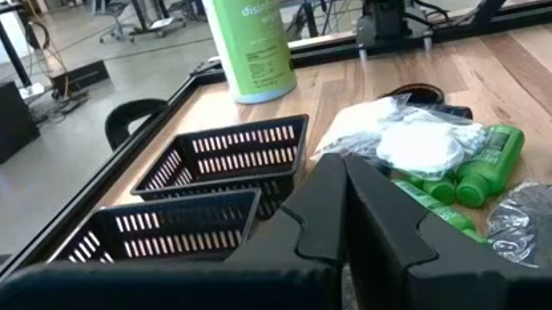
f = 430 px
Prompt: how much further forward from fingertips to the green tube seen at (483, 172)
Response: ~0.216 m.

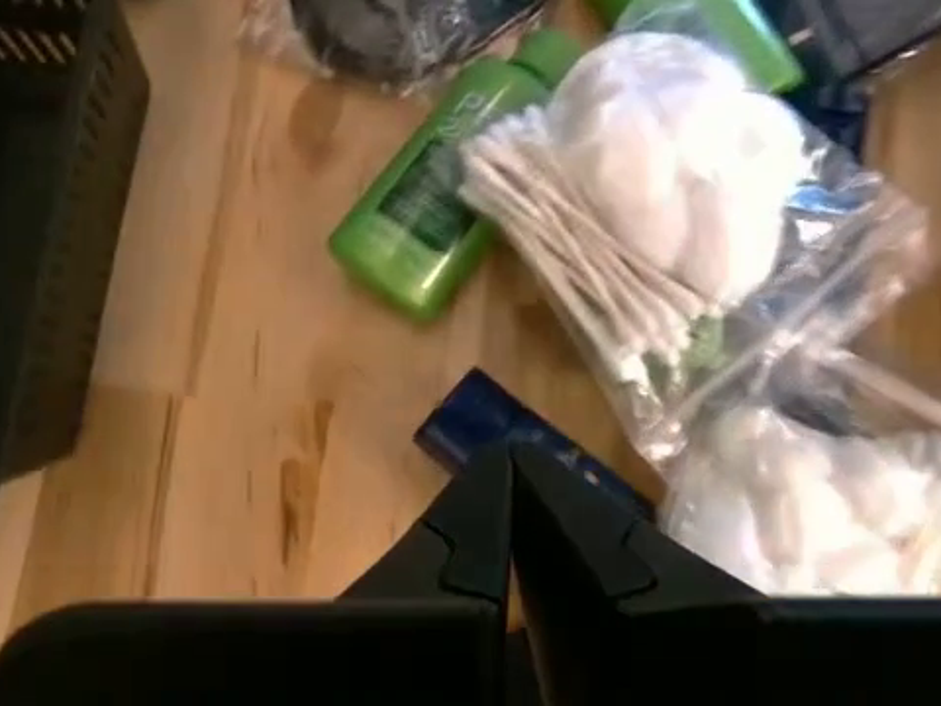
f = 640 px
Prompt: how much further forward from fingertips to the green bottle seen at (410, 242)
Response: ~0.088 m.

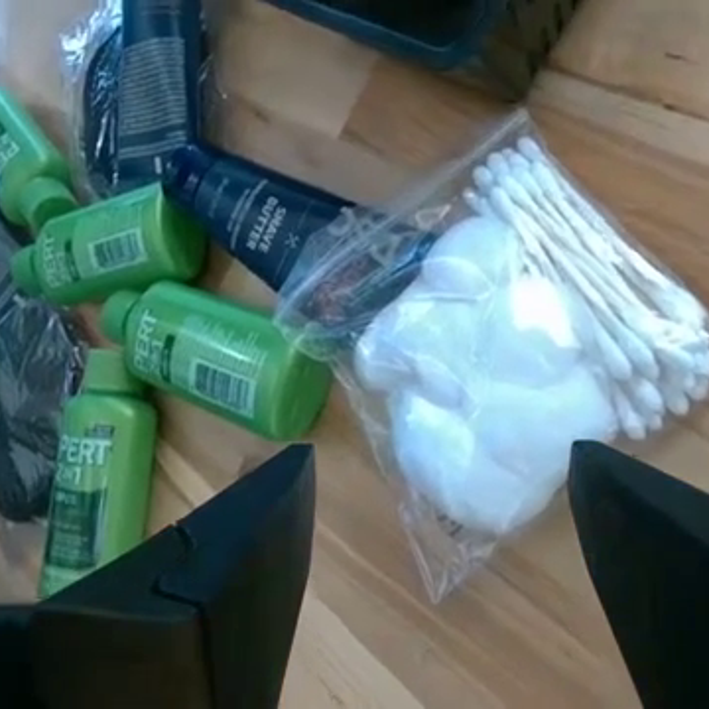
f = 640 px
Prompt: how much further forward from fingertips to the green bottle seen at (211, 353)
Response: ~0.099 m.

